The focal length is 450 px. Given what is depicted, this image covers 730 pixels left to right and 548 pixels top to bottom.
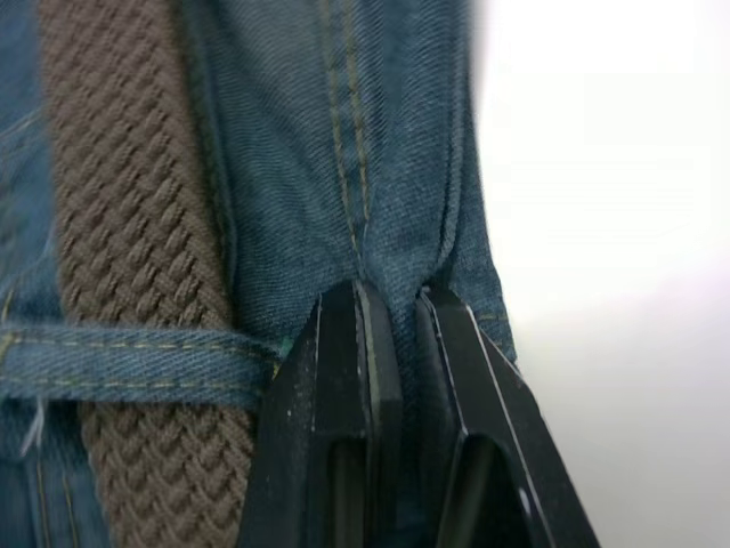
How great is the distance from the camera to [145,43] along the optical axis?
10.4 cm

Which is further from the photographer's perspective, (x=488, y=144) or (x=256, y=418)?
(x=488, y=144)

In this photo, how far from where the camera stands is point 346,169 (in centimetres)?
10.1

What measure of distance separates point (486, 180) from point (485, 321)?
0.119 feet

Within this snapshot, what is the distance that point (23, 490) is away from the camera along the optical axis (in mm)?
89

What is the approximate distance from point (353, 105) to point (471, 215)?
0.120ft

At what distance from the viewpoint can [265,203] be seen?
0.103 m

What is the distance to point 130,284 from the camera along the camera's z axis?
0.279 ft

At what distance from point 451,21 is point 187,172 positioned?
66mm

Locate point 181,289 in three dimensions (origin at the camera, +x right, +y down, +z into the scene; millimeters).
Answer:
(-35, 3, 86)

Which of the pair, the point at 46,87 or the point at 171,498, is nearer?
the point at 171,498

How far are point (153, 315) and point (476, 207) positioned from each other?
0.070 metres

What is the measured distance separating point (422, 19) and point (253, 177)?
0.169ft

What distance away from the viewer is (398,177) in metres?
0.093

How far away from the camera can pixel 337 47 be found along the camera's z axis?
0.104 m

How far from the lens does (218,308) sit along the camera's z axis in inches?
3.44

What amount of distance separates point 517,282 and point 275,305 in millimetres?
57

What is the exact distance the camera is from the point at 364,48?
0.102m

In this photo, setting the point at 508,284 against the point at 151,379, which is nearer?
the point at 151,379

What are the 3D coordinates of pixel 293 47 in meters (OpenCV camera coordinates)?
(-0.017, -0.054, 0.108)

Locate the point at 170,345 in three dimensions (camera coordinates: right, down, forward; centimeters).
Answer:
(-3.4, 1.3, 7.9)
